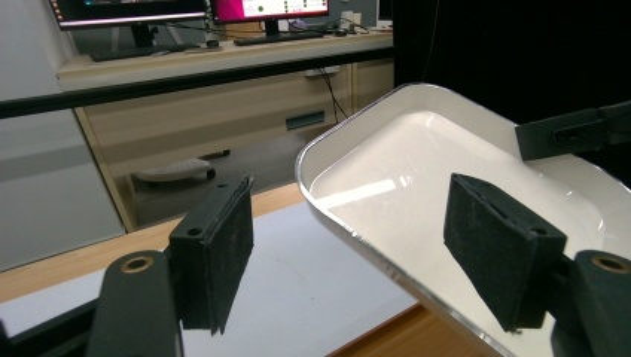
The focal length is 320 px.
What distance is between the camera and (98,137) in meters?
1.18

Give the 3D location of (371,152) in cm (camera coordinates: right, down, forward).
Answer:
(3.4, -1.6, 19.9)

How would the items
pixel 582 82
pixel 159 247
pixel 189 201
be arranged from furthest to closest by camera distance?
pixel 189 201, pixel 582 82, pixel 159 247

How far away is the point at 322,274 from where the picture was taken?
34.3 centimetres

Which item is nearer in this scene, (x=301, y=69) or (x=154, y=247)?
(x=154, y=247)

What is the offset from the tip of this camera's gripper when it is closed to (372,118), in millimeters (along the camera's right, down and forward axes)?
(25, -45, 86)

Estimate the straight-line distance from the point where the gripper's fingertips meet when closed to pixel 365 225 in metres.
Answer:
0.06

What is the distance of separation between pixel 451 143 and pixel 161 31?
6.299 ft

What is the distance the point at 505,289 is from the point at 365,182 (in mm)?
115

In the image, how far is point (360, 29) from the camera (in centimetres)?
167.1

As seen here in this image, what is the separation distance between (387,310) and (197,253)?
0.27 meters

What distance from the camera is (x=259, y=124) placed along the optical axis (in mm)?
1450

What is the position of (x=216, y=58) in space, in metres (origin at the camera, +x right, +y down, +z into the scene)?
(-0.382, -0.459, 1.233)

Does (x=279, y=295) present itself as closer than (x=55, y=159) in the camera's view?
Yes

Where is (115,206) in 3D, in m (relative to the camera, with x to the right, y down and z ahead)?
(-0.810, 0.111, 1.294)

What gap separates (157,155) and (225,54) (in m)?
0.49

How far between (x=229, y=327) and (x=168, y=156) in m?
1.18

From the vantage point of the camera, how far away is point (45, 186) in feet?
3.72

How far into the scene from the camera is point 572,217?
0.605ft

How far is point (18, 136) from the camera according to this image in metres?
1.05

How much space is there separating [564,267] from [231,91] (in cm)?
137.4

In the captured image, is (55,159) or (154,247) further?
(55,159)

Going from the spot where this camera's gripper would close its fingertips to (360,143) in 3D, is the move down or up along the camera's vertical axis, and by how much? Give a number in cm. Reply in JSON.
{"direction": "up", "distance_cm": 2.9}

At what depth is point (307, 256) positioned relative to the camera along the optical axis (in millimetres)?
369

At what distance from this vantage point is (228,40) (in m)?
1.63

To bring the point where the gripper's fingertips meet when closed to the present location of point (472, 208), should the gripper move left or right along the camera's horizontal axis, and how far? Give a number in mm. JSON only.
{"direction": "right", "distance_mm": 32}

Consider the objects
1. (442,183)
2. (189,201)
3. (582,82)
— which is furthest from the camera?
(189,201)
